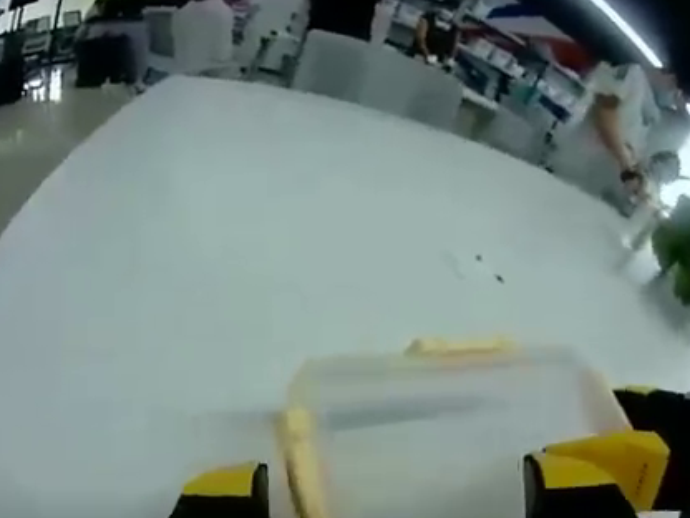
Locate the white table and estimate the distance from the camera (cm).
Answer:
(221,251), 26.9 cm

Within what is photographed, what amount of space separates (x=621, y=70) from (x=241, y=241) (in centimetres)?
160.8

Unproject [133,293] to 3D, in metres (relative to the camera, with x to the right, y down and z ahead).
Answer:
(-0.149, 0.019, 0.213)

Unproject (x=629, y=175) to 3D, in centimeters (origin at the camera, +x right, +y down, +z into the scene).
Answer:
(116.7, -40.2, 109.4)

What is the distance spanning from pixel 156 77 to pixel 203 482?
2.10 metres

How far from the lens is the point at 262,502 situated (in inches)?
3.38

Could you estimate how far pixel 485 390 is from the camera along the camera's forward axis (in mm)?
219

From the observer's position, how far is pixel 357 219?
14.22 inches

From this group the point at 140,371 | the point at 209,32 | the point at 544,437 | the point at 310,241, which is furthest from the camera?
the point at 209,32

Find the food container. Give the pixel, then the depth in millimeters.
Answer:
(428, 483), 157 millimeters

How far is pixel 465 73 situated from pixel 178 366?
5408 millimetres

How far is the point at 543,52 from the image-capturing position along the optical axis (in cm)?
308.3

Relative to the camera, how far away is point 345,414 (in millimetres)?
186

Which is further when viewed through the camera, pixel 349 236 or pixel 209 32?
pixel 209 32

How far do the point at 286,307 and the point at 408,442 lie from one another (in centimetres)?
12.2

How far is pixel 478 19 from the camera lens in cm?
398.0

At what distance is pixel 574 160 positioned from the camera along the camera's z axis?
1247 mm

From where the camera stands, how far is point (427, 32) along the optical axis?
125.18 inches

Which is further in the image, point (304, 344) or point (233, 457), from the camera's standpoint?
point (304, 344)
